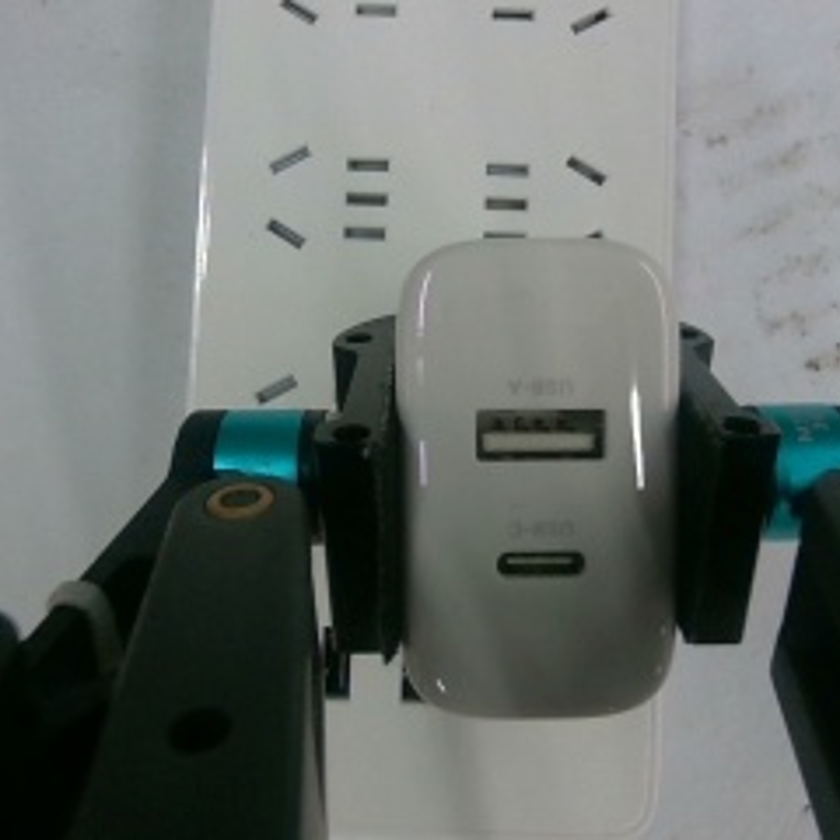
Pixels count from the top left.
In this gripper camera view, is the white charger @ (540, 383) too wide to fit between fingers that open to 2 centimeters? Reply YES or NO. YES.
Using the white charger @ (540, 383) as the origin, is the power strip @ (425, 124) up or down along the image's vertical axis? Up.
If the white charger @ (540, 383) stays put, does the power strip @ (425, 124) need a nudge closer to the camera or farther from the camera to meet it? Closer.
